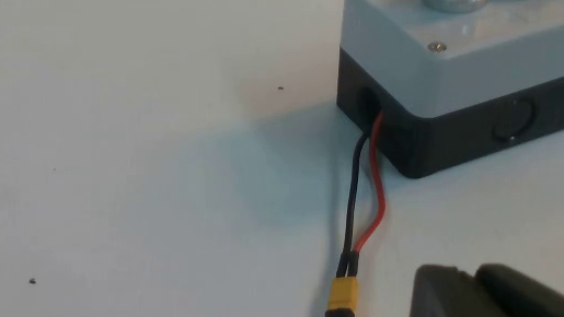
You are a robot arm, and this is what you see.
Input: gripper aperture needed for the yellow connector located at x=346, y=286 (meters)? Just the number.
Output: 0.010
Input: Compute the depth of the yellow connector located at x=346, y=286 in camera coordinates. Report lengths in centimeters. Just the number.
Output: 25.7
